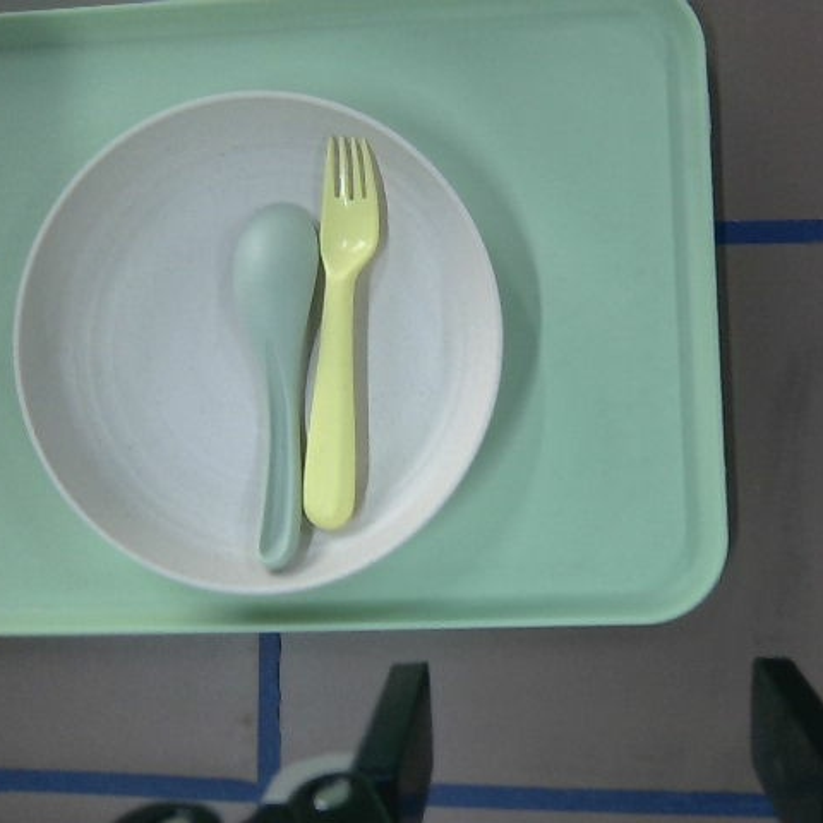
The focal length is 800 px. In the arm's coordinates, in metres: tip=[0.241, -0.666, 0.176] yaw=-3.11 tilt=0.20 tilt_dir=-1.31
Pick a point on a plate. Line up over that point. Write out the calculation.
Plate: at (136, 367)
Going straight down, the gripper lands at: (583, 590)
Gap right in the picture ≈ -0.188 m
Gap up in the picture ≈ 0.097 m
Picture right, in the arm's axes = (cos(yaw), sin(yaw)) = (cos(-3.11), sin(-3.11)) = (-1.000, -0.032)
Picture up, in the arm's axes = (-sin(yaw), cos(yaw)) = (0.032, -1.000)
Move = gap right * picture right + gap up * picture up = -0.188 * (-1.000, -0.032) + 0.097 * (0.032, -1.000) = (0.191, -0.091) m
Goal = tip + move = (0.241, -0.666) + (0.191, -0.091) = (0.432, -0.757) m
Distance to move = sqrt(0.191^2 + (-0.091)^2) = 0.212 m
Lined up already (within 0.02 m)? 0.212 >= 0.02, so no
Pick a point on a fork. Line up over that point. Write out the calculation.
Fork: at (348, 201)
Going straight down, the gripper lands at: (583, 590)
Gap right in the picture ≈ -0.093 m
Gap up in the picture ≈ 0.162 m
Picture right, in the arm's axes = (cos(yaw), sin(yaw)) = (cos(-3.11), sin(-3.11)) = (-1.000, -0.032)
Picture up, in the arm's axes = (-sin(yaw), cos(yaw)) = (0.032, -1.000)
Move = gap right * picture right + gap up * picture up = -0.093 * (-1.000, -0.032) + 0.162 * (0.032, -1.000) = (0.098, -0.159) m
Goal = tip + move = (0.241, -0.666) + (0.098, -0.159) = (0.339, -0.825) m
Distance to move = sqrt(0.098^2 + (-0.159)^2) = 0.187 m
Lined up already (within 0.02 m)? 0.187 >= 0.02, so no
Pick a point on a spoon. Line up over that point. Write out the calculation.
Spoon: at (276, 256)
Going straight down, the gripper lands at: (583, 590)
Gap right in the picture ≈ -0.125 m
Gap up in the picture ≈ 0.141 m
Picture right, in the arm's axes = (cos(yaw), sin(yaw)) = (cos(-3.11), sin(-3.11)) = (-1.000, -0.032)
Picture up, in the arm's axes = (-sin(yaw), cos(yaw)) = (0.032, -1.000)
Move = gap right * picture right + gap up * picture up = -0.125 * (-1.000, -0.032) + 0.141 * (0.032, -1.000) = (0.130, -0.137) m
Goal = tip + move = (0.241, -0.666) + (0.130, -0.137) = (0.371, -0.803) m
Distance to move = sqrt(0.130^2 + (-0.137)^2) = 0.189 m
Lined up already (within 0.02 m)? 0.189 >= 0.02, so no
